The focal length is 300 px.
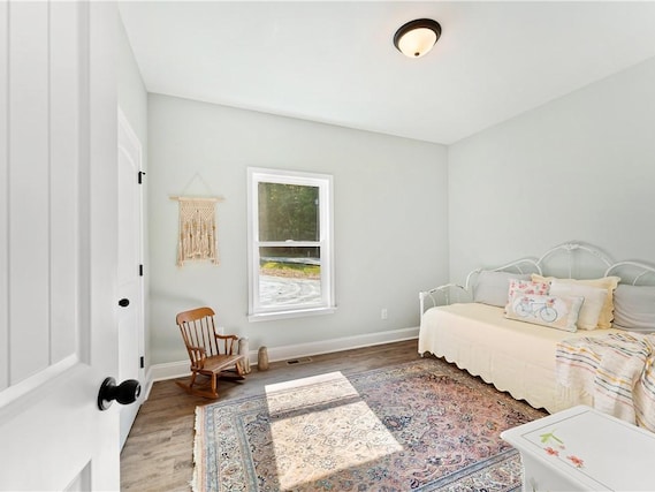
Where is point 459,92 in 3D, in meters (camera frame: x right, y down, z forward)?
(1.29, -1.49, 2.92)

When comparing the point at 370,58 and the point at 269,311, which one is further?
the point at 269,311

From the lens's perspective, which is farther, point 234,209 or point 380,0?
point 234,209

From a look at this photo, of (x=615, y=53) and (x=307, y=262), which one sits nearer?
(x=615, y=53)

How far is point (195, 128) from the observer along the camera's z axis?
3.03m

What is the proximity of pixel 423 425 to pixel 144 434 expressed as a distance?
1.87m

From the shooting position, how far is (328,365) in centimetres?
312

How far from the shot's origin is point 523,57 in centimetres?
238

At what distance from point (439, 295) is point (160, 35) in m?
4.12

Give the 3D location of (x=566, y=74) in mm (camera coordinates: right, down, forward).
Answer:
(2110, -1508, 2625)

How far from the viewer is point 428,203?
167 inches

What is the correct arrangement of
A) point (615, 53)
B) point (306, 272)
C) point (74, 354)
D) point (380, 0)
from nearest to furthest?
point (74, 354), point (380, 0), point (615, 53), point (306, 272)

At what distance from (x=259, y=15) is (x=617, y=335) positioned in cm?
328

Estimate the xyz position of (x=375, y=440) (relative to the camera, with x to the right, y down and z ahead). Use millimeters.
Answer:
(309, 1238, 1912)

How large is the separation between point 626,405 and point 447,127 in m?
3.16

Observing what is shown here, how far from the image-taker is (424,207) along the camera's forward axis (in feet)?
13.8

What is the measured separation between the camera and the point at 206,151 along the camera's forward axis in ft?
10.1

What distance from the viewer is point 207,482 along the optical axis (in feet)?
5.27

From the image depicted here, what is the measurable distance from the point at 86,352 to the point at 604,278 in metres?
3.56

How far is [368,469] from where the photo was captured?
1.67 m

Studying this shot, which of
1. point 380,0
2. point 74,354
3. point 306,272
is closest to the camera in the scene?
point 74,354

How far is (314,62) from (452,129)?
2.20 meters

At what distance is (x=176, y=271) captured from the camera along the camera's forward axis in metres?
2.94
